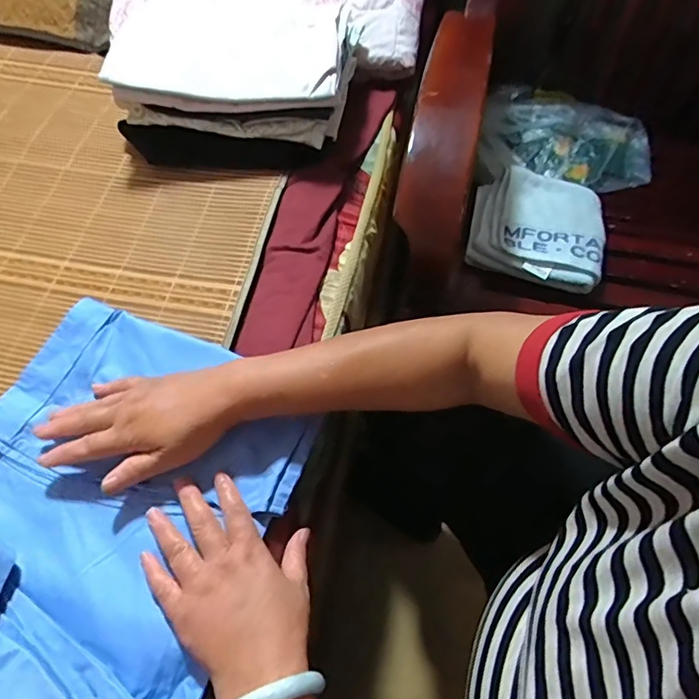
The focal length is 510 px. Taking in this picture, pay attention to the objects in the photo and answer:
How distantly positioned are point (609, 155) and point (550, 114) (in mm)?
120

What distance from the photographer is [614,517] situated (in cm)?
31.5

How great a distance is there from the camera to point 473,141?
1.733 ft

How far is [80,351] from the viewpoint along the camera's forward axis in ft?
1.682

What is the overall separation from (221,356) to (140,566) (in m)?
0.199

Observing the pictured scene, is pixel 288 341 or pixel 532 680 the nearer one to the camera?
pixel 532 680

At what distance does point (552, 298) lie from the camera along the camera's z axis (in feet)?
2.274

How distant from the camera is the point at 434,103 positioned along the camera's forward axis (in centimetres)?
56.2

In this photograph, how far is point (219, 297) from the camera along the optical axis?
558mm

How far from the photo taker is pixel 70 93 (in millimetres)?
754

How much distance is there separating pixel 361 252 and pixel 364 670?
1.986 feet

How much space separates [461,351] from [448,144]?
0.770 ft

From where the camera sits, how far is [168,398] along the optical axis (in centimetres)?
44.0

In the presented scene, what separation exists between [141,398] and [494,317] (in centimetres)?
31.3

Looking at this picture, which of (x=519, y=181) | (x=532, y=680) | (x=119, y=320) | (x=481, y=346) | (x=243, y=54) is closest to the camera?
(x=532, y=680)

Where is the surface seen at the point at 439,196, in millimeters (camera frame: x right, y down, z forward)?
(94, -158, 534)

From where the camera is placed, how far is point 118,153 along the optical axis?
0.684m

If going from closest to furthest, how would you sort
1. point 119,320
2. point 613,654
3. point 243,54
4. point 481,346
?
point 613,654 → point 481,346 → point 119,320 → point 243,54

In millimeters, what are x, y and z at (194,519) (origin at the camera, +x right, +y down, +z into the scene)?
(-127, 140, 422)

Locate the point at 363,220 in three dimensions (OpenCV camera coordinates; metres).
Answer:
(0.017, -0.159, 0.634)

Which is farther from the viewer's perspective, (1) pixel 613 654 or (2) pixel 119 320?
(2) pixel 119 320

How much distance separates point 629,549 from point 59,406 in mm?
485

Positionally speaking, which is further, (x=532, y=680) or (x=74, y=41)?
(x=74, y=41)
